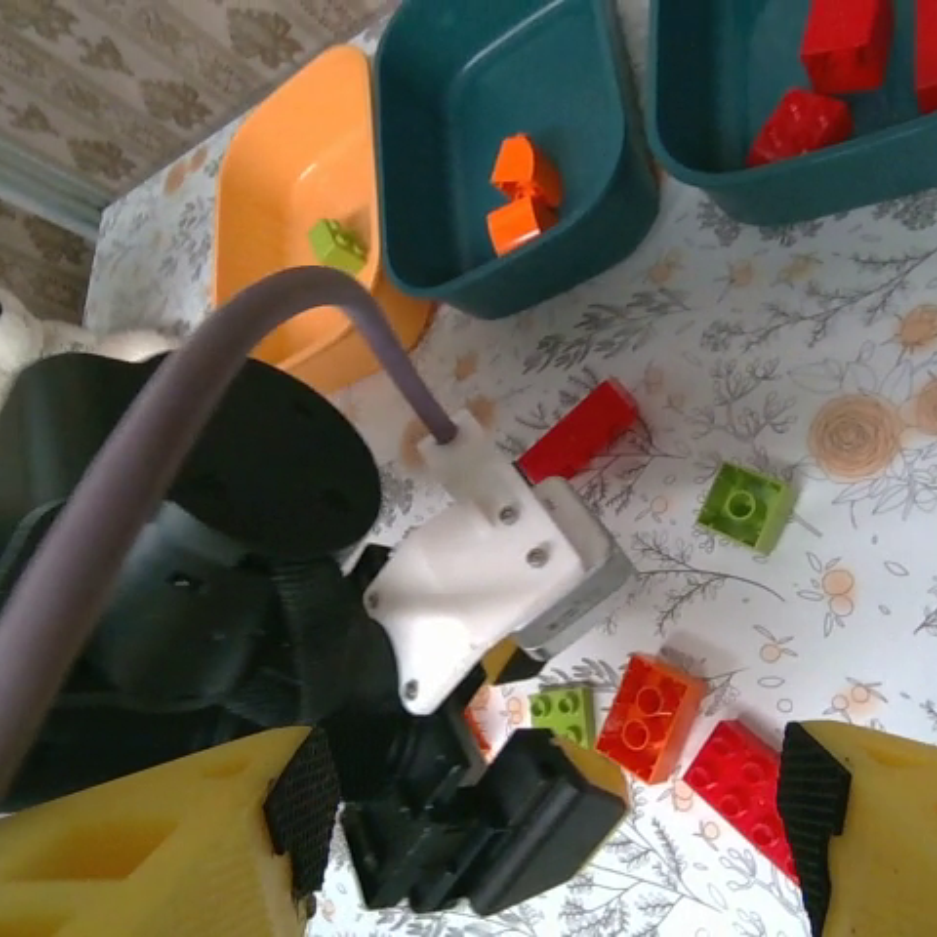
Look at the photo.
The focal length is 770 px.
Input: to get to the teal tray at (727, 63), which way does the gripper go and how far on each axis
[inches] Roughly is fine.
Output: 4 inches right / 4 inches up / 16 inches forward
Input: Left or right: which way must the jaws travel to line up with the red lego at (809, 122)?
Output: right
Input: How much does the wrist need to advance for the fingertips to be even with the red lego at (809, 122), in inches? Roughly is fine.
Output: 13 inches
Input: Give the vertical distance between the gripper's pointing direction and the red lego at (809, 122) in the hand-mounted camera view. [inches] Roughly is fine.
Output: 3 inches up
